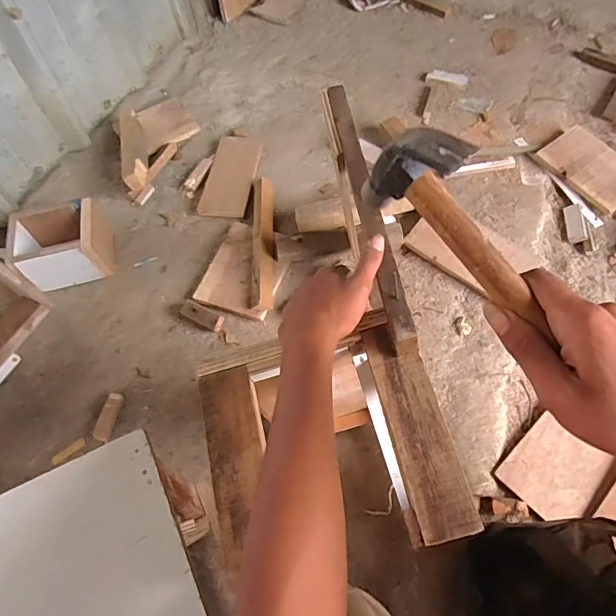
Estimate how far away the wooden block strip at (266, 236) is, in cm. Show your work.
Opposite edges: (266, 177), (264, 310)
Real size ≈ 26.8 cm
Size in the image = √((266 - 264)² + (310 - 177)²) = 133 px
Focal length ≈ 470 px
Distance from the camera = focal length × real size / size in the image = 470 × 26.8 / 133 = 94.7 cm
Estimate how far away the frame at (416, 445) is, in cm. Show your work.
Opposite edges: (211, 484), (444, 419)
Real size ≈ 22.6 cm
Size in the image = √((444 - 211)² + (484 - 419)²) = 242 px
Distance from the camera = focal length × real size / size in the image = 470 × 22.6 / 242 = 43.9 cm
